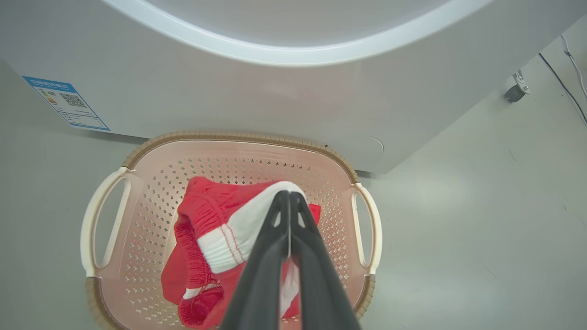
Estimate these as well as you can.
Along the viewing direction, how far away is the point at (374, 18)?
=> ~19.7 centimetres
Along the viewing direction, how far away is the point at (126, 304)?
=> ~21.4 centimetres
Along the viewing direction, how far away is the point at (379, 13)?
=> ~19.4 centimetres
